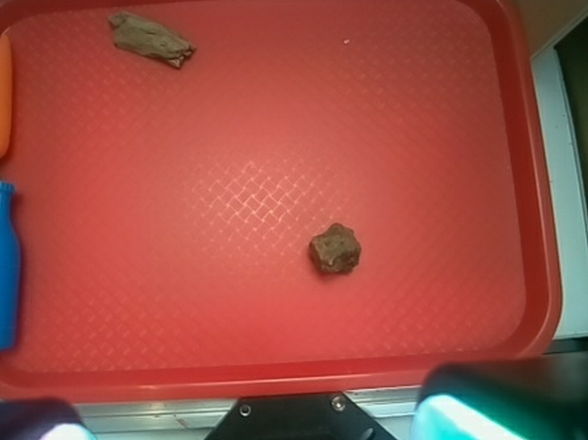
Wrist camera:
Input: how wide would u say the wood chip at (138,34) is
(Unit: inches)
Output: roughly 1.0 inches
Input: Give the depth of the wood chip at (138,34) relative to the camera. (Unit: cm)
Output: Approximately 30.6 centimetres.
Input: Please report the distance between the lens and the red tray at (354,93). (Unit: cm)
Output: The red tray at (354,93) sits about 31.1 centimetres away.
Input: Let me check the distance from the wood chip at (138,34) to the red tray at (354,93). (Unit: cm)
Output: It's about 16.2 centimetres.
